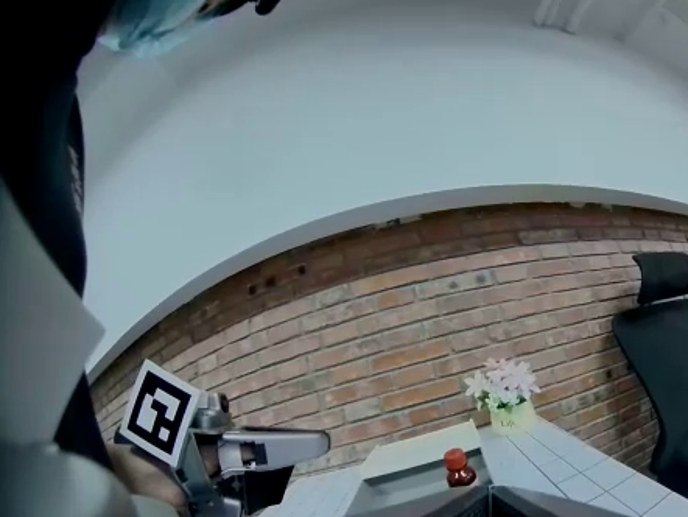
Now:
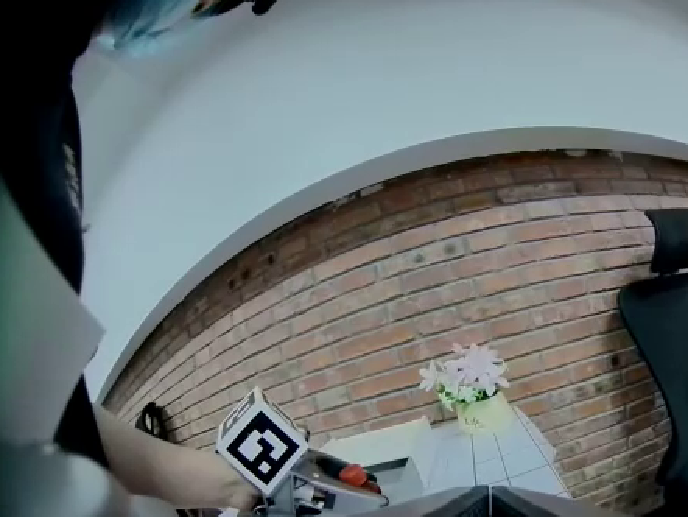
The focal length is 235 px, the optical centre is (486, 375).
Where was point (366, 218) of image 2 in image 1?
[405, 244]
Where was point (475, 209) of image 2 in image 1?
[500, 247]
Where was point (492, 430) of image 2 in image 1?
[527, 432]
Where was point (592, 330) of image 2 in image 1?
[591, 350]
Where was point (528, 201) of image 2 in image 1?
[541, 244]
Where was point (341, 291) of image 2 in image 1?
[379, 308]
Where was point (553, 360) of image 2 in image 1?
[562, 374]
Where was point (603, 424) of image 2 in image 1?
[601, 427]
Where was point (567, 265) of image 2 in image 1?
[571, 297]
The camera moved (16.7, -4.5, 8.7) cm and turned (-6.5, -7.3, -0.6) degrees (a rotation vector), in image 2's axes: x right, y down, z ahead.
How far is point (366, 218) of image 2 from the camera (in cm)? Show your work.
Match in image 1: (405, 244)
Lens distortion: too large to triangulate
Depth ≈ 53.7 cm
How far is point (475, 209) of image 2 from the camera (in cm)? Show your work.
Match in image 1: (500, 247)
Lens distortion: too large to triangulate
Depth ≈ 55.8 cm
